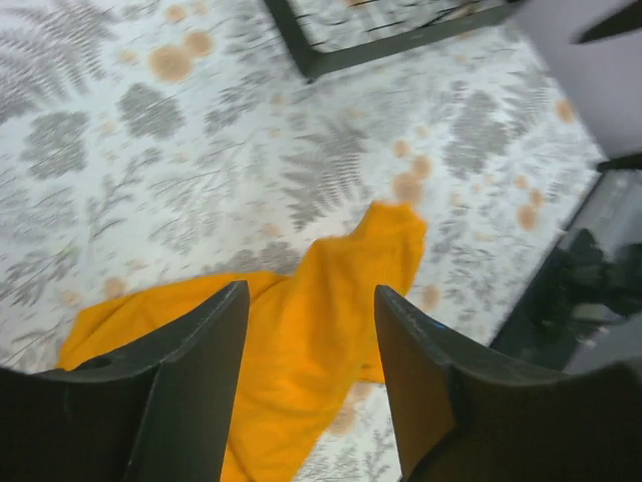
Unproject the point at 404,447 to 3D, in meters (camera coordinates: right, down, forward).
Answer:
(0.024, 0.053, 0.102)

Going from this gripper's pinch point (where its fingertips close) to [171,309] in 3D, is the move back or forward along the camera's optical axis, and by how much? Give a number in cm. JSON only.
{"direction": "forward", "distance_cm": 23.2}

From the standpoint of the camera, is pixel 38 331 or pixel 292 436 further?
pixel 292 436

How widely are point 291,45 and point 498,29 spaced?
396mm

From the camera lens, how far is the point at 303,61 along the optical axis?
0.41 metres

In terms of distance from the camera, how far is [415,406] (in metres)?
0.09

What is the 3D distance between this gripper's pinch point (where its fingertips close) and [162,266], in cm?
28.2

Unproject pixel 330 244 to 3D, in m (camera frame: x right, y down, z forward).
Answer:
(0.019, 0.000, 0.439)

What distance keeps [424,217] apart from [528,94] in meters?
0.30

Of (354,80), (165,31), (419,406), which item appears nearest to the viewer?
(419,406)

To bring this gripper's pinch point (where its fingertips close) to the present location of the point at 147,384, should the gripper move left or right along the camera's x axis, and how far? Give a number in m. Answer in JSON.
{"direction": "left", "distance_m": 0.026}

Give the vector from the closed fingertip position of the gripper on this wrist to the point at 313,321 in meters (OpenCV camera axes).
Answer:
(0.002, 0.062, 0.262)

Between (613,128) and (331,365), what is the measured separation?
666mm

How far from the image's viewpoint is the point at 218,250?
0.41 metres

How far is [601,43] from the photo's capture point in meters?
0.60

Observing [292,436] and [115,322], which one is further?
[292,436]

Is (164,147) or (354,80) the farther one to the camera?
(354,80)

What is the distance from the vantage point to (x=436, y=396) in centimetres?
7.6

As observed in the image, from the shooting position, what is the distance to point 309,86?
1.552 ft

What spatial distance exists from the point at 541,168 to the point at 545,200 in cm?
5.2

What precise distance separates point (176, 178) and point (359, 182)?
8.48 inches

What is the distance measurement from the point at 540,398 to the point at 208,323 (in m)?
0.08

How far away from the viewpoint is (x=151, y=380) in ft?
0.22

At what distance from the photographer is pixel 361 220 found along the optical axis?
0.48 metres

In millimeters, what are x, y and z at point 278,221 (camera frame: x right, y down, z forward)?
(-39, -26, 441)

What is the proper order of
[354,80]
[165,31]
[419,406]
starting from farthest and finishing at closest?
[354,80], [165,31], [419,406]

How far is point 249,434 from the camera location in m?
0.37
